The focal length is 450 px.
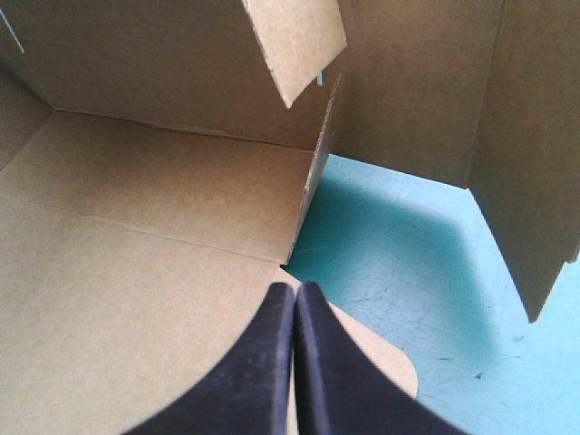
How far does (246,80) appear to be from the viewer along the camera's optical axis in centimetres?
28.7

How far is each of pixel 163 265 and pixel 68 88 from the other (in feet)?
0.535

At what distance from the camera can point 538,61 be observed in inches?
6.80

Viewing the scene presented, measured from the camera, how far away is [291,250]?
0.308m

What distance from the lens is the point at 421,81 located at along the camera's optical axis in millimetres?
240

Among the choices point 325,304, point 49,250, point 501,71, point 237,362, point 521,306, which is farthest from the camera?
point 49,250

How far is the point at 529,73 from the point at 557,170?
0.041 meters

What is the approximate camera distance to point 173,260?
0.319 meters

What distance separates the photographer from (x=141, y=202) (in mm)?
348

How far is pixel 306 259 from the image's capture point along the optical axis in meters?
0.308

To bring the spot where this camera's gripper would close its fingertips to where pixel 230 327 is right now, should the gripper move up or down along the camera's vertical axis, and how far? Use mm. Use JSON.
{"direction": "down", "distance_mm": 51}

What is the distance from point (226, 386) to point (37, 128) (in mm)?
390

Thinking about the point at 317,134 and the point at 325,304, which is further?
the point at 317,134

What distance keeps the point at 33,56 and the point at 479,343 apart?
357mm

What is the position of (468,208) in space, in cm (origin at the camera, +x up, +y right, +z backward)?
(-0.9, 12.5, -31.3)

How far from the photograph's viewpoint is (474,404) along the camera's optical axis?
24.4 centimetres

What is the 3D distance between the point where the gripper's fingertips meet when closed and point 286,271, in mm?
183

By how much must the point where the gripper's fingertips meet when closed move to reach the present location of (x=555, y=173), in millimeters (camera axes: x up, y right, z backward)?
(41, 103, -55)

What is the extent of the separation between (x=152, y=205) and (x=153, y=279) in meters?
0.061

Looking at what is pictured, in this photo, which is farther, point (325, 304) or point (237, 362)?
point (325, 304)

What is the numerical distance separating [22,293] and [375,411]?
0.327 meters

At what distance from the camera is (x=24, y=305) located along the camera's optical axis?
1.032ft

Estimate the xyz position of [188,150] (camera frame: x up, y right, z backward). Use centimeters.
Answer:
(3.7, -8.2, -36.5)

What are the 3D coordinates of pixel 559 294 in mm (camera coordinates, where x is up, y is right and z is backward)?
(-59, 162, -271)

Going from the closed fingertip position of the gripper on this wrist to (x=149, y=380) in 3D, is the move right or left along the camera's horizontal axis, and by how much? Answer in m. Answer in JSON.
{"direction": "left", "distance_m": 0.086}

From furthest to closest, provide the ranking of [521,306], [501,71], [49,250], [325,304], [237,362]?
[49,250] > [521,306] > [501,71] > [325,304] > [237,362]

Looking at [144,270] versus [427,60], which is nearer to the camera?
[427,60]
